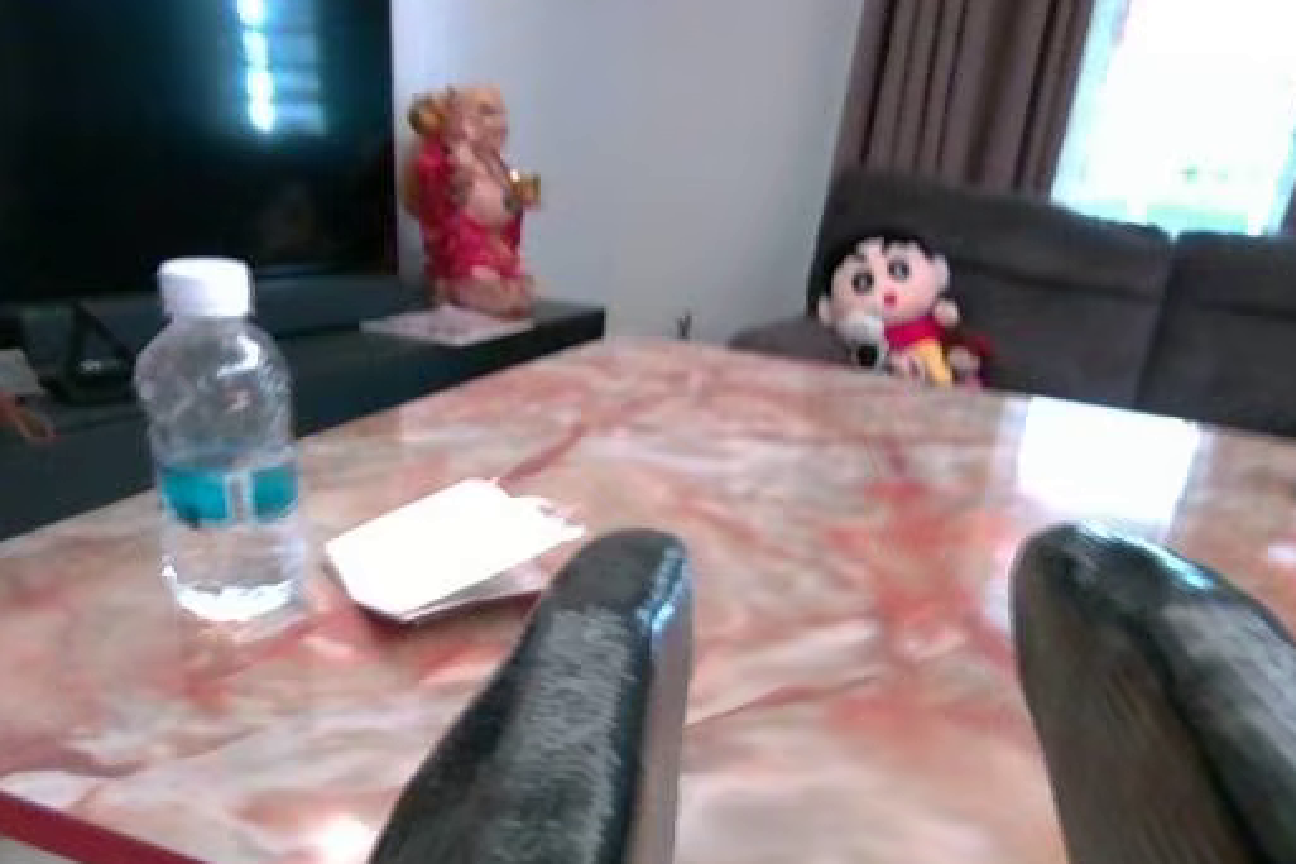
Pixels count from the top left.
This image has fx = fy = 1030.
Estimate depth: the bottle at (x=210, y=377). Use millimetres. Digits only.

384

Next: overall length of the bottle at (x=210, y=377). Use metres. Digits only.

0.140

